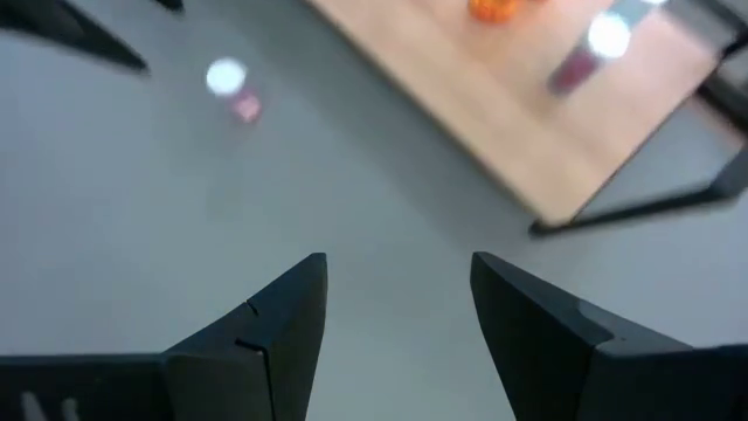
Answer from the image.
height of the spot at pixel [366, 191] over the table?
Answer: ~0.00 meters
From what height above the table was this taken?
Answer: ~0.32 meters
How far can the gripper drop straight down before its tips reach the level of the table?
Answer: ~0.21 meters
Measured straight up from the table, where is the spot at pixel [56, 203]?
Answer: ~0.00 meters
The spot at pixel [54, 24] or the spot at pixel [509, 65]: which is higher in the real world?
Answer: The spot at pixel [54, 24]
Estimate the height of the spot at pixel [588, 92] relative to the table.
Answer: ~0.05 meters
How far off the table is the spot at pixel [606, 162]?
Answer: ~0.05 meters
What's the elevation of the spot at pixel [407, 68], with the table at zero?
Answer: ~0.05 meters
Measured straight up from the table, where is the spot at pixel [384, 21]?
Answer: ~0.05 meters
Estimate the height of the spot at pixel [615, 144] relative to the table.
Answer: ~0.05 meters
